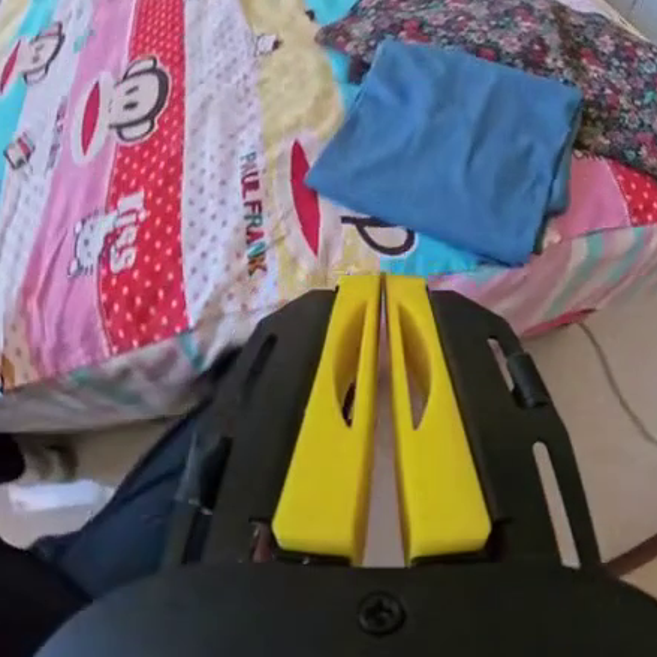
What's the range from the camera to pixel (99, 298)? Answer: 19 in
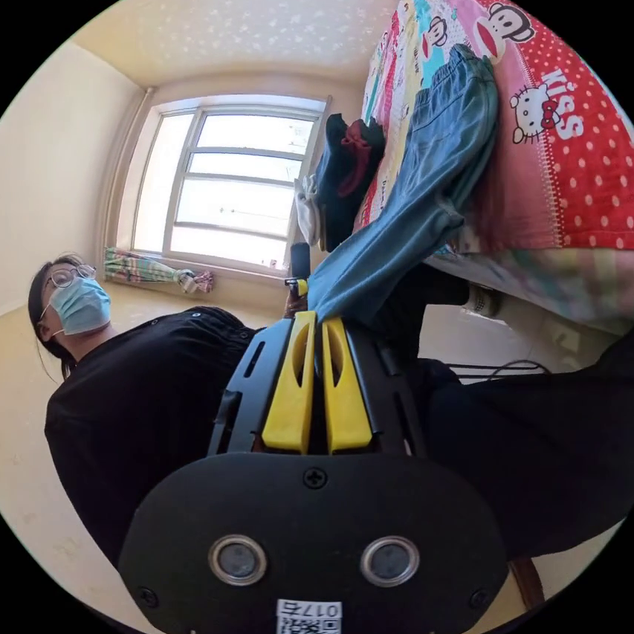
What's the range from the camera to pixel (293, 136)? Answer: 65 in
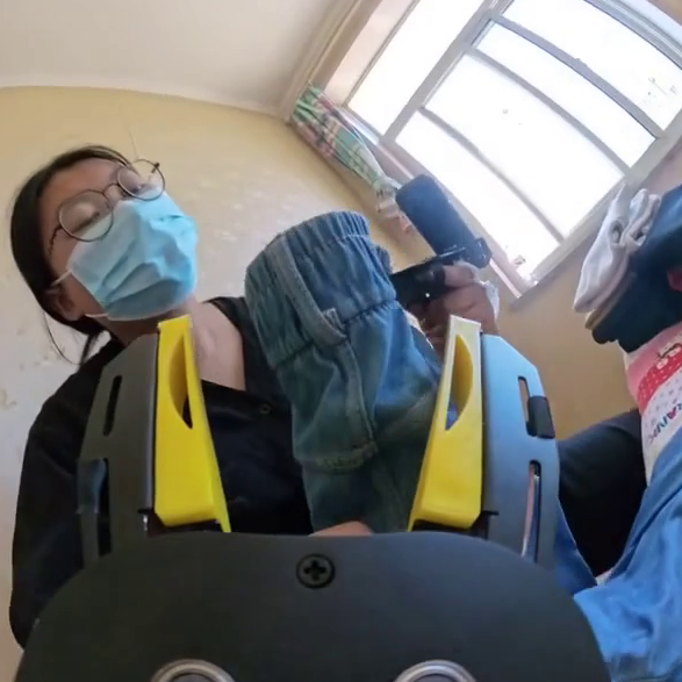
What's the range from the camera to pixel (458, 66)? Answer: 63 in
